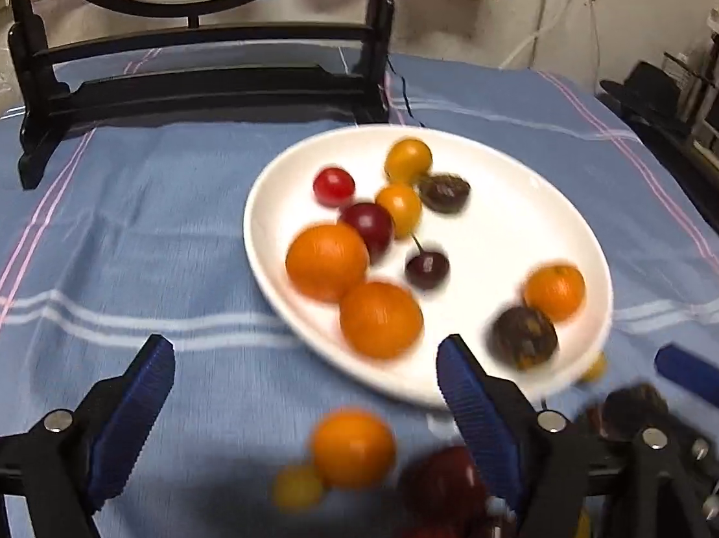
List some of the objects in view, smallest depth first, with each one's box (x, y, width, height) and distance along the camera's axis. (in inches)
dark cherry: [400, 445, 88, 83], 5.3 in
yellow cherry tomato: [272, 464, 53, 48], 5.7 in
orange fruit: [309, 408, 87, 81], 5.8 in
orange fruit: [339, 281, 84, 78], 7.1 in
orange fruit: [285, 222, 84, 81], 8.0 in
orange fruit: [523, 263, 62, 60], 8.1 in
dark cherry: [405, 238, 45, 53], 8.9 in
dark cherry: [340, 202, 54, 60], 9.3 in
orange fruit: [375, 183, 47, 56], 10.2 in
red cherry tomato: [312, 166, 43, 42], 11.0 in
dark cherry: [418, 174, 53, 40], 11.2 in
white plate: [244, 125, 369, 282], 11.5 in
orange fruit: [384, 138, 48, 45], 11.9 in

